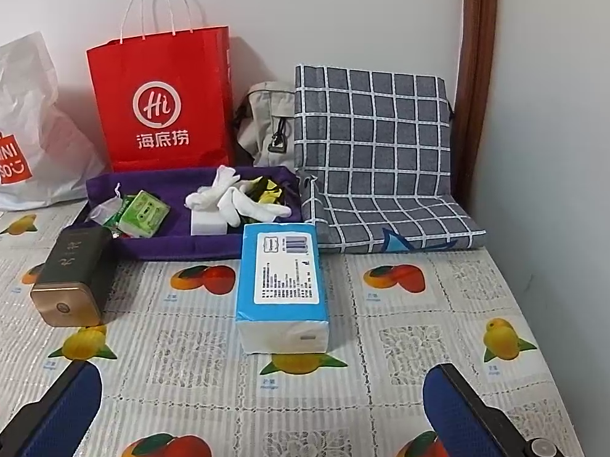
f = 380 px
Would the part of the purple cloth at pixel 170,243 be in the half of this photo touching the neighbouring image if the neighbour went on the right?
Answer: no
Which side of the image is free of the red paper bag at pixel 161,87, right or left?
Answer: right
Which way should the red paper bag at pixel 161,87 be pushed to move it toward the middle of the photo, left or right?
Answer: right
